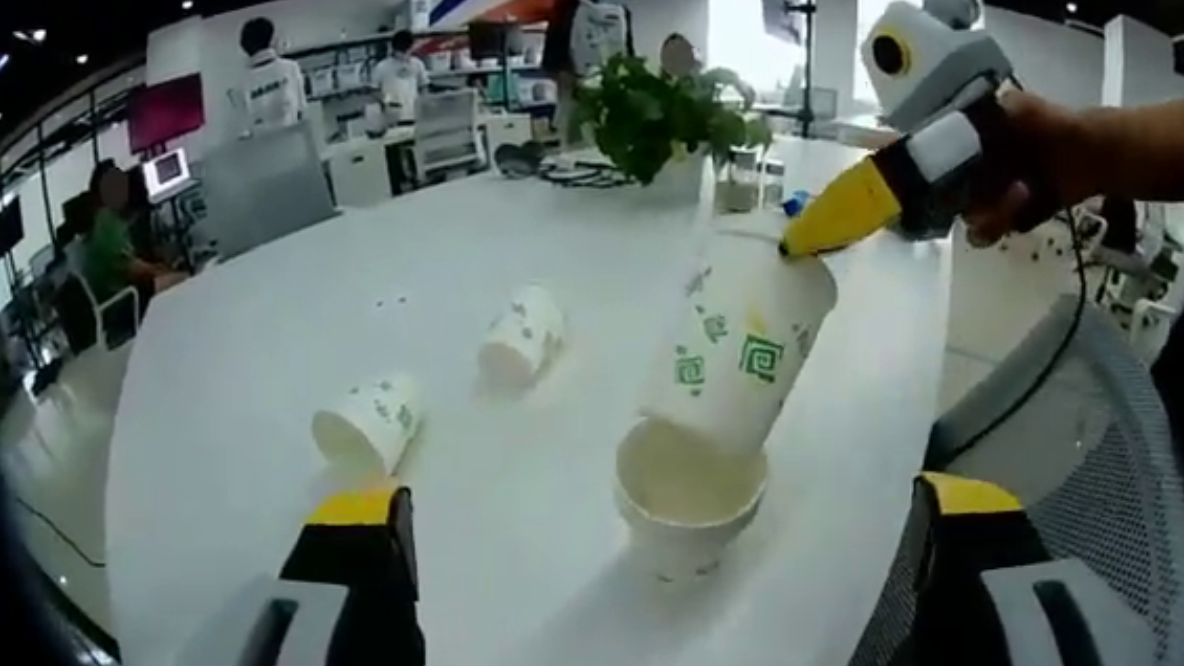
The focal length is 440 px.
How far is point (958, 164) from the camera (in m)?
0.147
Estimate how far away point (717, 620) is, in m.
0.196
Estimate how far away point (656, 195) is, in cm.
91.3
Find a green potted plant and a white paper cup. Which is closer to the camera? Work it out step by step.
Green potted plant: pixel (646, 120), depth ~ 74.1 cm
White paper cup: pixel (736, 350), depth ~ 16.6 cm
Compare the depths: 16.6 < 74.1
Closer to the camera: white paper cup
